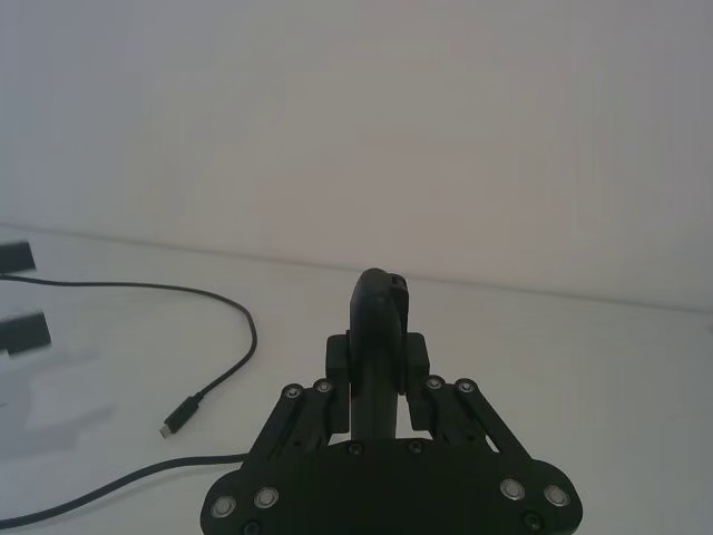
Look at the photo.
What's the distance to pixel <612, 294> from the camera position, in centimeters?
About 49.1 centimeters from the camera.
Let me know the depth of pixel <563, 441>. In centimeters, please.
30.4 centimeters or so.
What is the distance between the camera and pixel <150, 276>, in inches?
Depth: 18.5 inches.
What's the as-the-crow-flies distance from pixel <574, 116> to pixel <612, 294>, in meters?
Close to 0.208 meters.
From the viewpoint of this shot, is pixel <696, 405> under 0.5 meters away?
Yes.
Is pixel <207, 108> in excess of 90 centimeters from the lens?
No.
